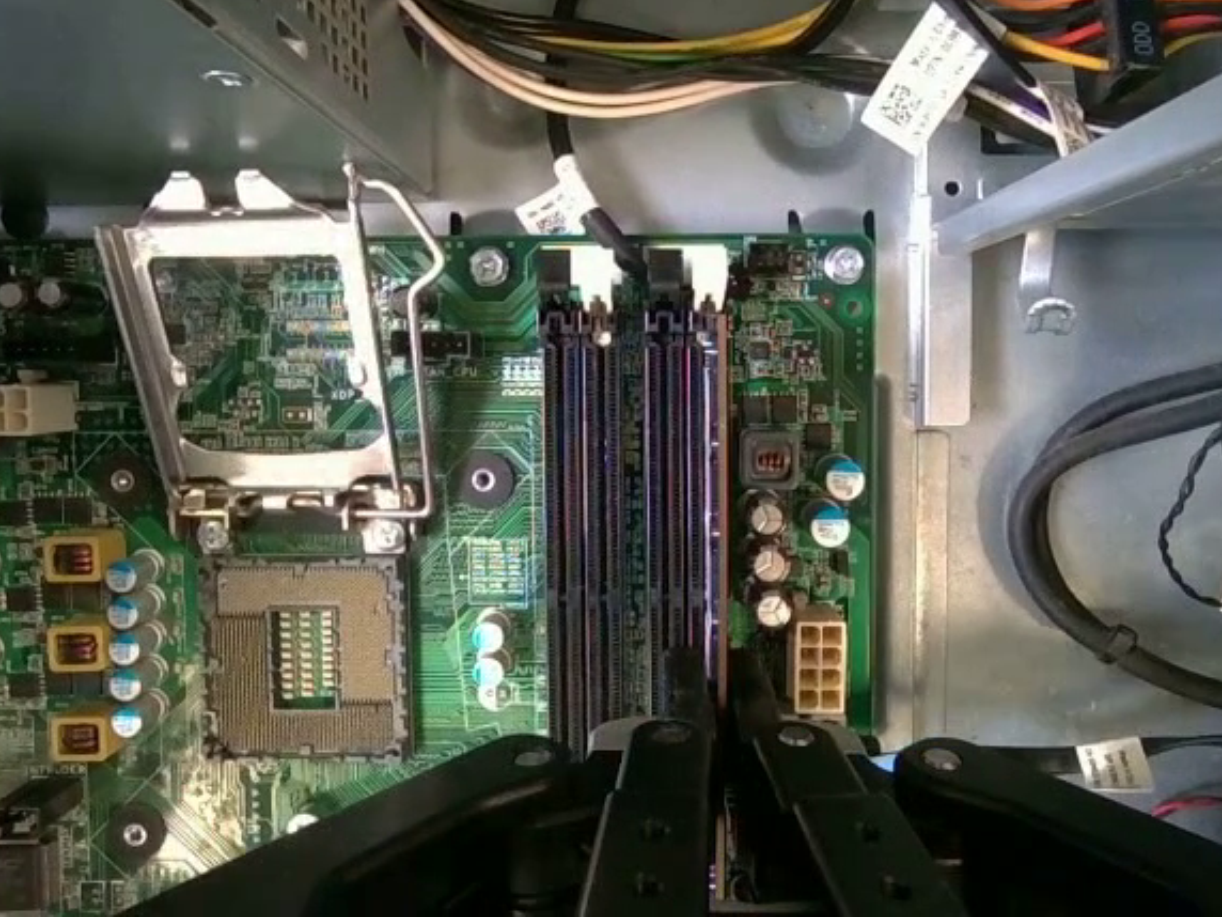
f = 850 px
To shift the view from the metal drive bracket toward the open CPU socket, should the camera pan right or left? Left.
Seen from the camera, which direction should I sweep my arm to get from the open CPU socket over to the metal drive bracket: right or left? Right.
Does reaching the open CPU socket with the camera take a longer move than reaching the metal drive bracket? Yes.
